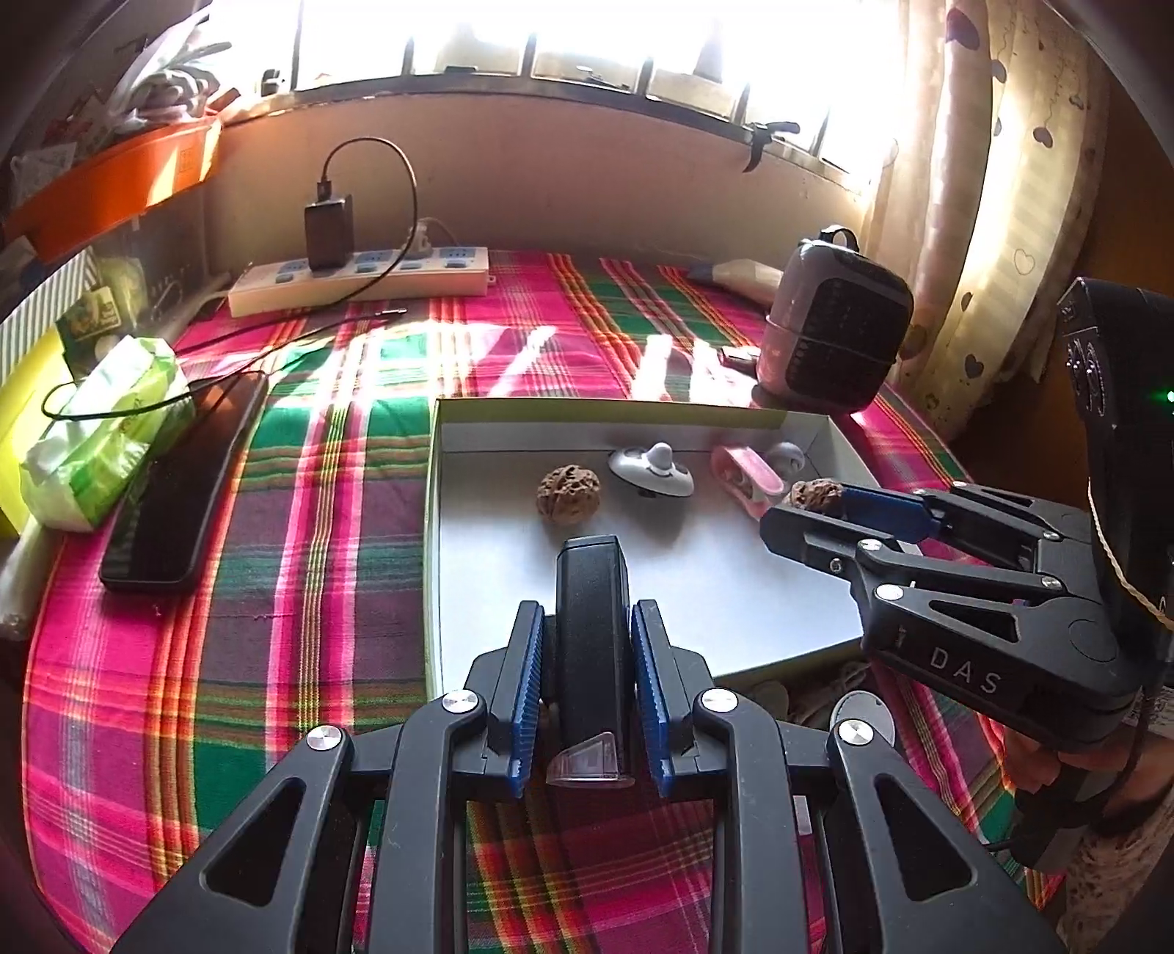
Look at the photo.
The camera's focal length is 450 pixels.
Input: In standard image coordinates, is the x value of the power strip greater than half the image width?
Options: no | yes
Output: no
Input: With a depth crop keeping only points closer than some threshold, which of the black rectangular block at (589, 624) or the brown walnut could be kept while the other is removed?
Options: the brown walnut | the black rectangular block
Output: the black rectangular block
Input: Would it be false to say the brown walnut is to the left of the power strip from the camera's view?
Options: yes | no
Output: yes
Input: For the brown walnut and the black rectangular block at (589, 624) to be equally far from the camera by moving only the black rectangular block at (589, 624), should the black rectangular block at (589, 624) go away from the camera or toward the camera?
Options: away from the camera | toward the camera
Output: away from the camera
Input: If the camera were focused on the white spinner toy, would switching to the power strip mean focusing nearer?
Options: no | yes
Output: no
